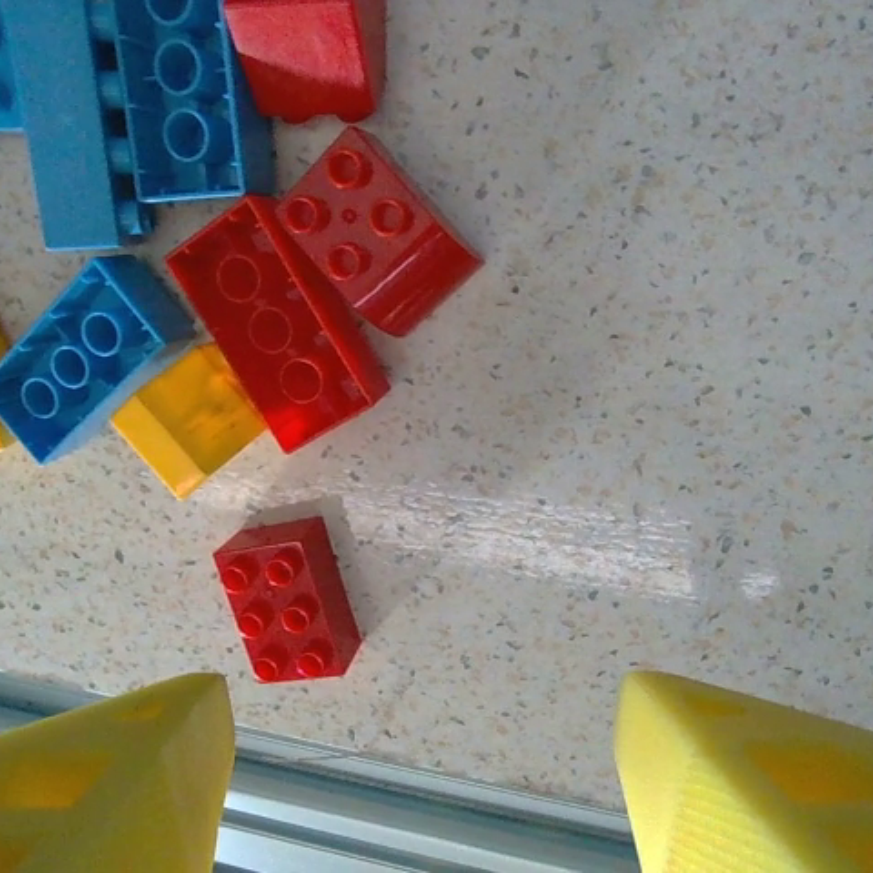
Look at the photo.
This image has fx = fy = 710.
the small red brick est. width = 3.6 cm
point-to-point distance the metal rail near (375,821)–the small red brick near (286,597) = 10.9 cm
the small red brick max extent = 5.1 cm
